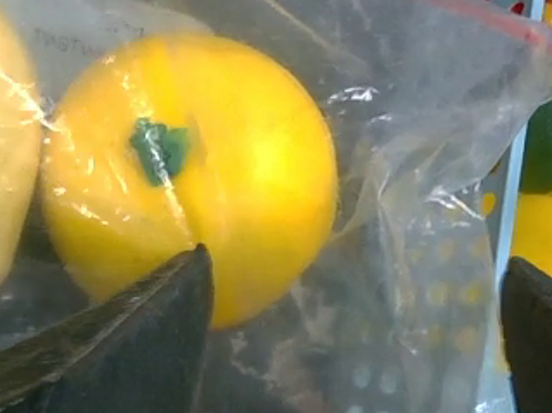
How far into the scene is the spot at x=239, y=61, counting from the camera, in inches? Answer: ~6.9 inches
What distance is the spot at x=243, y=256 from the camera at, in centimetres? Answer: ~16.6 centimetres
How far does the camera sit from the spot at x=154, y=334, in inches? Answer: ~4.5 inches
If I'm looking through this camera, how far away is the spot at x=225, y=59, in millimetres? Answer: ~173 millimetres
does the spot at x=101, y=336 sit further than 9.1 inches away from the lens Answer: no
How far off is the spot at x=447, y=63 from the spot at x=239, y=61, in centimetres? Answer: ~6.7 centimetres
